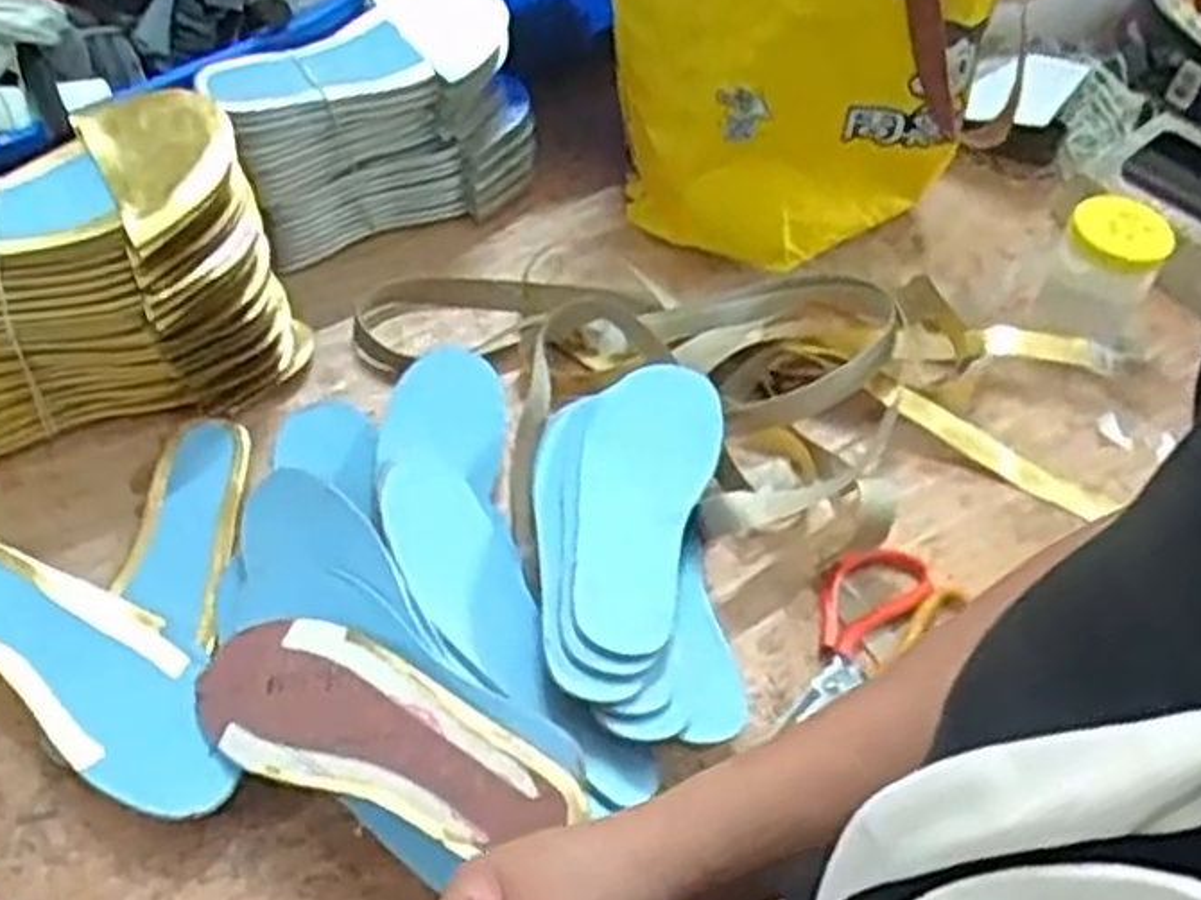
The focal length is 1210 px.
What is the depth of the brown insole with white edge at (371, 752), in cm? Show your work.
Edge pixels: (207, 665), (586, 815)
Actual size ≈ 22.0 cm
Size in the image = √((586 - 207)² + (815 - 665)²) = 408 px
Distance from the camera = focal length · actual size / size in the image = 1210 · 22.0 / 408 = 65.2 cm
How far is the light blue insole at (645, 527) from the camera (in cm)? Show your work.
Edge pixels: (674, 365), (600, 650)
Actual size ≈ 19.2 cm
Size in the image = √((674 - 600)² + (650 - 365)²) = 294 px
Distance from the camera = focal length · actual size / size in the image = 1210 · 19.2 / 294 = 79.0 cm
